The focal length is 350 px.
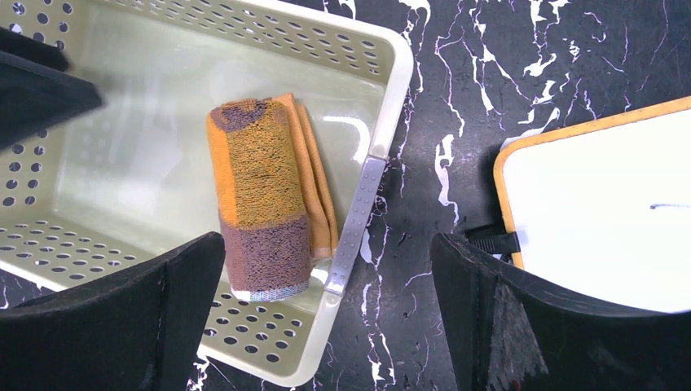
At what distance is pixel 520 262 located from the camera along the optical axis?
22.3 centimetres

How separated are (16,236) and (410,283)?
0.31 m

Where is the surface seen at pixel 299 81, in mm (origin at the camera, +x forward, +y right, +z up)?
(274, -36, 92)

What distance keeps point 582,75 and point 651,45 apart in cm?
4.4

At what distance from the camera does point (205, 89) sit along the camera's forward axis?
0.945 feet

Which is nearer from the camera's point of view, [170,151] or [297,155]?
[297,155]

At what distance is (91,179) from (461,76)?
0.33m

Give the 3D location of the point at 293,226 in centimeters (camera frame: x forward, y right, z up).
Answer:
(22.8, -3.4, -1.7)

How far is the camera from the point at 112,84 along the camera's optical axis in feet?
0.99

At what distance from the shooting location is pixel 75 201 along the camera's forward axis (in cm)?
31.9

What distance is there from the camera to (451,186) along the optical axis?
0.26 metres

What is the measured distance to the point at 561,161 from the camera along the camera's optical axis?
0.664 feet

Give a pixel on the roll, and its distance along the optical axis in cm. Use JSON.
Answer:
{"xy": [261, 195], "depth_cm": 22.4}

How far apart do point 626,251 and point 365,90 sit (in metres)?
0.19

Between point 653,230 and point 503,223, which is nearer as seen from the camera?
point 653,230

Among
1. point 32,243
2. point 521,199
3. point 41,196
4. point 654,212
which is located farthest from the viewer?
point 41,196

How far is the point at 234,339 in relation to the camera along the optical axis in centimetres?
23.1

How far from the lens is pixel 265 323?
257mm
